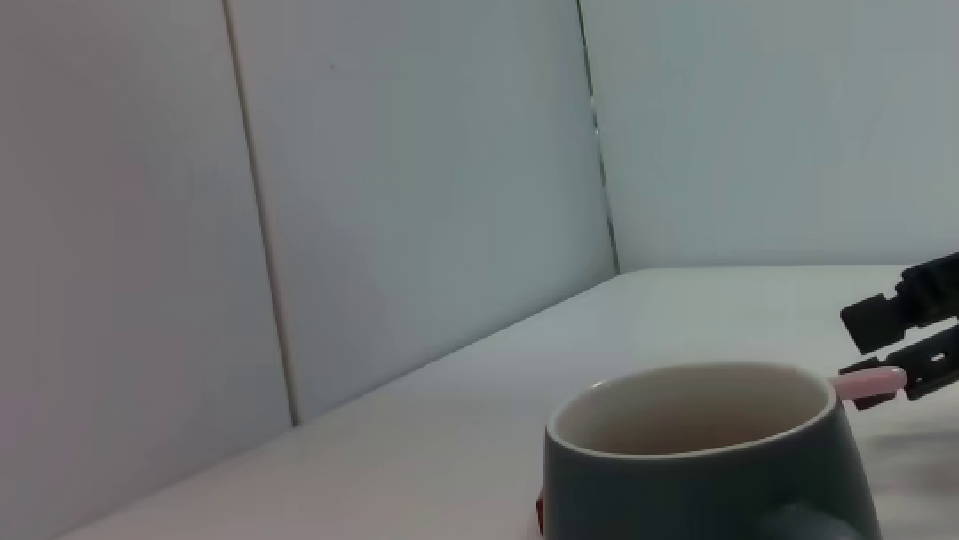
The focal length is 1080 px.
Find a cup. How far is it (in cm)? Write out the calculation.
Pixel: (684, 464)
Endpoints: (546, 462), (860, 462)
Span in pixels = 860 - 546 = 314 px
Actual span: about 7.8 cm
Depth = focal length * actual span / span in pixels = 1080 * 7.8 / 314 = 26.8 cm
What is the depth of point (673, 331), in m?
0.722
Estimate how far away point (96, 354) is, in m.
0.549
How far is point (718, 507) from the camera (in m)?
0.245
